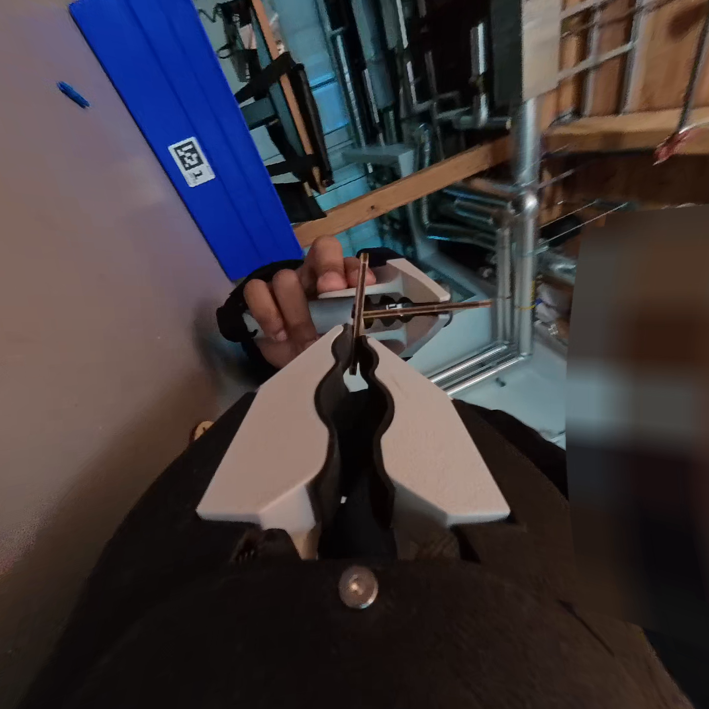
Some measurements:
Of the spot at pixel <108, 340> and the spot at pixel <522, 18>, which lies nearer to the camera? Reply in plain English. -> Between the spot at pixel <108, 340> and the spot at pixel <522, 18>, the one closer to the camera is the spot at pixel <108, 340>.
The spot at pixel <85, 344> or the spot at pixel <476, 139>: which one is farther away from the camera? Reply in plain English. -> Measured from the camera, the farther of the spot at pixel <85, 344> and the spot at pixel <476, 139> is the spot at pixel <476, 139>.
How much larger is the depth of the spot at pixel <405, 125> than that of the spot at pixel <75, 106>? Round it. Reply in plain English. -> Relative to the camera, the spot at pixel <405, 125> is deeper than the spot at pixel <75, 106> by 398 cm.
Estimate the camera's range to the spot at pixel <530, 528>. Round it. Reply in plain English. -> In this image, the depth of the spot at pixel <530, 528> is roughly 6 cm.
